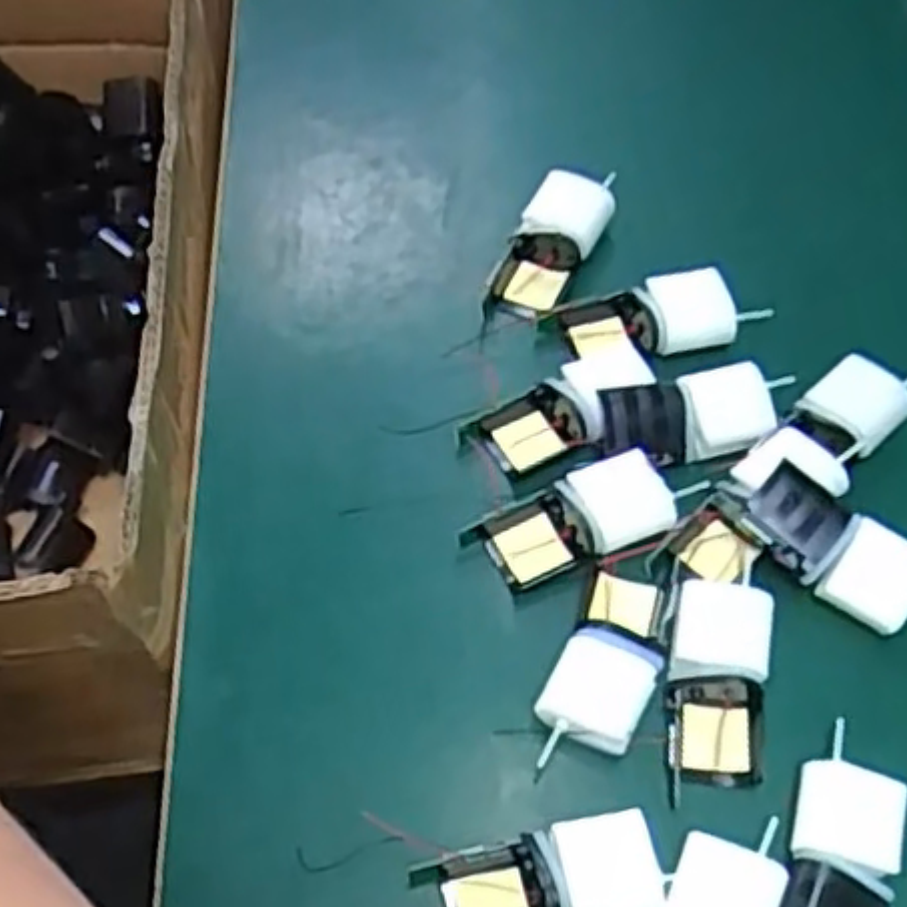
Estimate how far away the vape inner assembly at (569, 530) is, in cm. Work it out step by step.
Edges: (493, 564), (709, 484)
True size ≈ 9.6 cm
Size in pixels = sqrt((709 - 493)^2 + (564 - 484)^2) = 230 px
Focal length ≈ 1190 px
Distance from the camera = focal length * true size / size in pixels = 1190 * 9.6 / 230 = 49.7 cm
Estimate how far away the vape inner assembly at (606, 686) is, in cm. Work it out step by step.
Edges: (626, 578), (536, 778)
True size ≈ 8.6 cm
Size in pixels = sqrt((626 - 536)^2 + (778 - 578)^2) = 219 px
Distance from the camera = focal length * true size / size in pixels = 1190 * 8.6 / 219 = 46.7 cm
